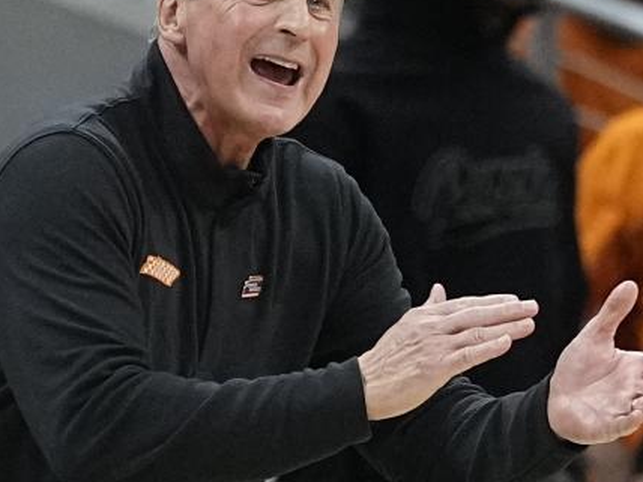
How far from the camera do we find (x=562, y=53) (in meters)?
15.8

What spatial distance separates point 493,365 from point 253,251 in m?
4.52

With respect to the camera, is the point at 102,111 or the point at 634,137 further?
the point at 634,137

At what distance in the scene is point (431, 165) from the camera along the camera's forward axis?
11279 millimetres

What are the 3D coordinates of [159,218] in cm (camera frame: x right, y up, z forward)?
(-18, 2, 651)

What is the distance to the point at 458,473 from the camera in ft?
22.0

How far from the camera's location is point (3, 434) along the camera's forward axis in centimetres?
648

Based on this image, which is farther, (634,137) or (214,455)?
(634,137)

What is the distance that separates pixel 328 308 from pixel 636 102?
28.8 feet

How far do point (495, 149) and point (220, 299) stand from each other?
4892 millimetres

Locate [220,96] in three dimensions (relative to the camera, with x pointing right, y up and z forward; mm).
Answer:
(-110, 156, 6513)

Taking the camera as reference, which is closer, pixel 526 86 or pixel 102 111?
pixel 102 111

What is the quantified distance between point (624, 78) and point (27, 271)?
9687 mm

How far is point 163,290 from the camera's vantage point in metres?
6.48

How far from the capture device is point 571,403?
20.8 ft

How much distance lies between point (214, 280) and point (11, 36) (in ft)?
34.2

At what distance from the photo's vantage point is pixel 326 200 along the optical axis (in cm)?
697

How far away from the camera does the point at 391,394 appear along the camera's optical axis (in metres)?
6.08

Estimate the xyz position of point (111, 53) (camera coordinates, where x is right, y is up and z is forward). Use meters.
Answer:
(-0.58, 0.52, 16.68)

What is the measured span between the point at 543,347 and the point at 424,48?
2.12 ft

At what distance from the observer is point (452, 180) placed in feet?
37.1
